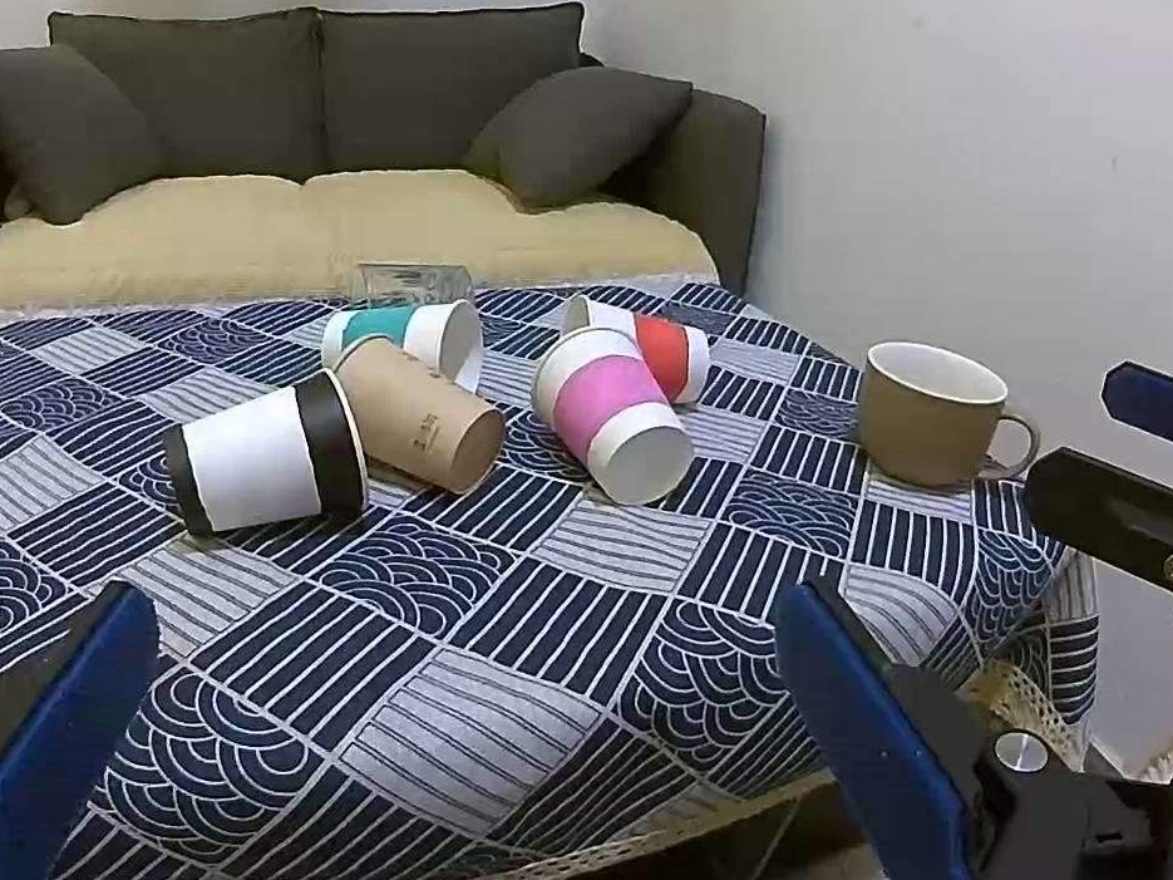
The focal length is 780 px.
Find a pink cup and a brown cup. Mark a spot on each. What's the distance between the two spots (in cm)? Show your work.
Pink cup: pixel (596, 397), depth ≈ 41.7 cm
Brown cup: pixel (931, 408), depth ≈ 40.2 cm
Difference in the image plane ≈ 20.4 cm
Depth difference = 41.7 - 40.2 = 1.5 cm
Total distance = sqrt(difference in the image plane^2 + depth difference^2) = sqrt(20.4^2 + 1.5^2) = 20.5 cm
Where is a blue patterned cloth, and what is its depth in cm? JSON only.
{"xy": [437, 692], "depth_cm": 28.3}
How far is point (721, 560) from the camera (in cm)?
36.1
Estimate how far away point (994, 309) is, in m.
0.739
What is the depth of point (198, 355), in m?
0.579
